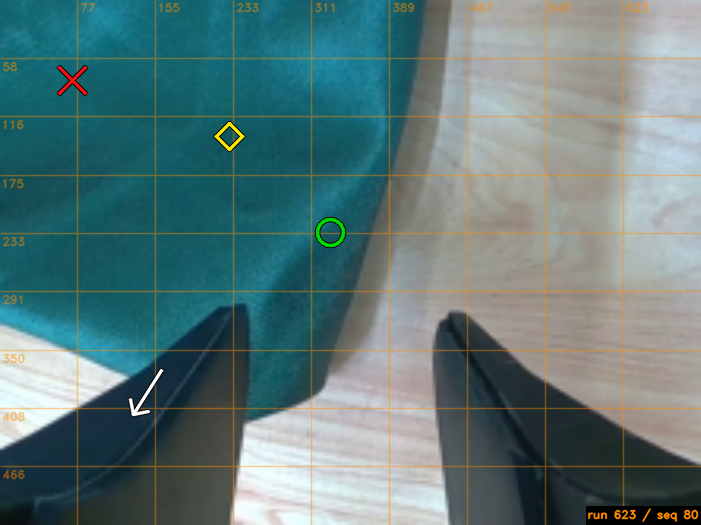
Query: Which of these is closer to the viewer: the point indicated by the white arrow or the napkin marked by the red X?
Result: the point indicated by the white arrow
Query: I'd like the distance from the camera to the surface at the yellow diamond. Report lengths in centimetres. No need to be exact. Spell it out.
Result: nineteen centimetres
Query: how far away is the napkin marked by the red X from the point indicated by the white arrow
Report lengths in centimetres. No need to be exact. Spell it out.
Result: thirteen centimetres
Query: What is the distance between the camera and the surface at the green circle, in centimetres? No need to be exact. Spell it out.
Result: eighteen centimetres
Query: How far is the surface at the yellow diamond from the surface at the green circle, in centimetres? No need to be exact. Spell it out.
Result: three centimetres
